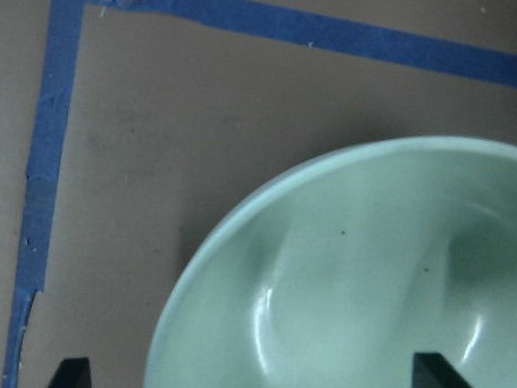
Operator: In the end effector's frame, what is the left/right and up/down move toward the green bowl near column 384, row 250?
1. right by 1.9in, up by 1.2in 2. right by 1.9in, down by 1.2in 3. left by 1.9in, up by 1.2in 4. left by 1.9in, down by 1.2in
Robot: 1.
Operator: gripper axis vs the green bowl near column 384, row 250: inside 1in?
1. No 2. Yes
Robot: 1.
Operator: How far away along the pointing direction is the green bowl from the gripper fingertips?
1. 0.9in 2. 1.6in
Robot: 1.
